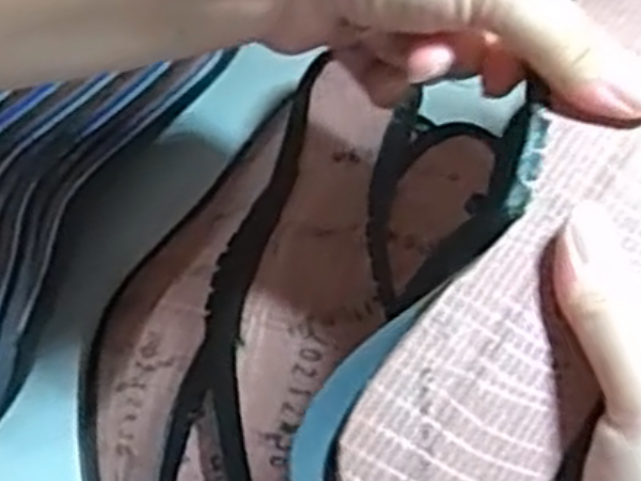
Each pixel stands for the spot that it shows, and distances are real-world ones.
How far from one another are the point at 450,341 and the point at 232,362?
0.477ft

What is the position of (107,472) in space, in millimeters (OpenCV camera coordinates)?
(-90, 98, 449)

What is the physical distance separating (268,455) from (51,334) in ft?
0.491

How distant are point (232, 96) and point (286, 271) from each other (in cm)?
15.4

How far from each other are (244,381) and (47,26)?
0.557 feet

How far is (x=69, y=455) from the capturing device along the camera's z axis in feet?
1.529

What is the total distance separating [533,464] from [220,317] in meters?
0.183

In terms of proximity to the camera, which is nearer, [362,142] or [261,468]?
[261,468]

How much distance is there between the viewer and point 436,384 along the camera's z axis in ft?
0.912

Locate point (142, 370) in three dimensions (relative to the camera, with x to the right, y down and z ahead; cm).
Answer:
(-7.5, 5.5, 44.8)

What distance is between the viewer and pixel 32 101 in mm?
495

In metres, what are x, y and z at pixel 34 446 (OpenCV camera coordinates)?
(-0.126, 0.091, 0.468)

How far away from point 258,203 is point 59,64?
17.1 centimetres

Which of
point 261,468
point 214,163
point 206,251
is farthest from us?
point 214,163

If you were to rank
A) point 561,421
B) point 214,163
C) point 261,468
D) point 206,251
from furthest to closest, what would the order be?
point 214,163 > point 206,251 > point 261,468 > point 561,421

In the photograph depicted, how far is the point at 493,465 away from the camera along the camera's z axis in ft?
0.888

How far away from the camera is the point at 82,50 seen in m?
0.299

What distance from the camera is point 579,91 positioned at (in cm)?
29.8

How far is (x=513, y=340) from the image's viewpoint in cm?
28.3

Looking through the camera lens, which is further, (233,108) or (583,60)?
(233,108)

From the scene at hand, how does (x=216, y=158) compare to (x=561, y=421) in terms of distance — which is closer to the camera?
(x=561, y=421)

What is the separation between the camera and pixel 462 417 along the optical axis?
0.902 feet

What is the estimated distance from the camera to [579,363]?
0.279m
